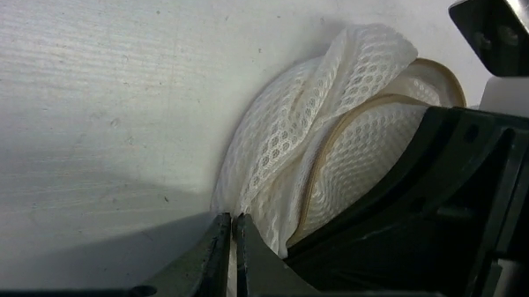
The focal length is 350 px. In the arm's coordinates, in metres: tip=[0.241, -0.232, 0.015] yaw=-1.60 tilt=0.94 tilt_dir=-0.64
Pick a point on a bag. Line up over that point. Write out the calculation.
Bag: pixel (322, 124)
Spot straight below the gripper: (225, 213)
Gap right in the picture: about 0.032 m
Gap up in the picture: about 0.040 m
Picture right, in the arm's axes = (cos(yaw), sin(yaw)) = (cos(-1.60), sin(-1.60)) = (-0.029, -1.000)
Picture up, in the arm's axes = (-sin(yaw), cos(yaw)) = (1.000, -0.029)
Move = gap right * picture right + gap up * picture up = 0.032 * (-0.029, -1.000) + 0.040 * (1.000, -0.029) = (0.039, -0.033) m
Target = tip + move = (0.241, -0.232) + (0.039, -0.033) = (0.280, -0.265) m
Distance to move = sqrt(0.039^2 + (-0.033)^2) = 0.051 m
Lined up before moving (within 0.02 m)? 0.051 >= 0.02, so no
